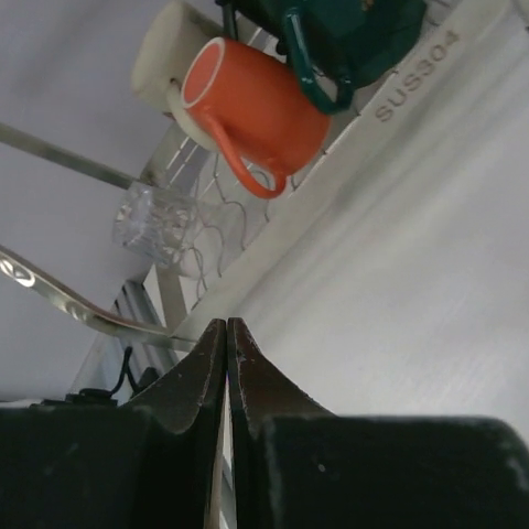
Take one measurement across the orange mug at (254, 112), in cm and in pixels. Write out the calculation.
Actual span ~ 11.5 cm
Endpoints: (202, 49), (300, 168)
Apparent span = sqrt((300 - 202)**2 + (168 - 49)**2) = 154 px
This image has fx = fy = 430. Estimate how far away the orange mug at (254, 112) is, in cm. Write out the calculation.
Depth = focal length * actual span / apparent span = 430 * 11.5 / 154 = 32.1 cm
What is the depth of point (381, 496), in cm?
3.1
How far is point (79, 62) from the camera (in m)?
0.55
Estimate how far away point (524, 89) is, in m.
0.28
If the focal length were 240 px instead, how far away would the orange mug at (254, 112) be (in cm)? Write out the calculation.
Depth = focal length * actual span / apparent span = 240 * 11.5 / 154 = 17.9 cm
